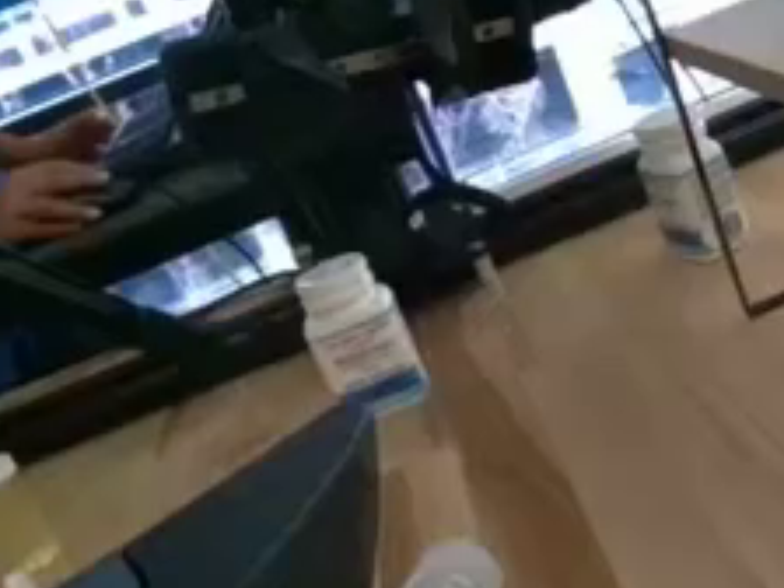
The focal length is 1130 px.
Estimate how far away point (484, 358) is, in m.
0.636
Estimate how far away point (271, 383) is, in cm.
71.6
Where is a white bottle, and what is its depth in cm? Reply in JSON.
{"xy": [355, 327], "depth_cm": 60.0}
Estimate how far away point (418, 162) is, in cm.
80.6
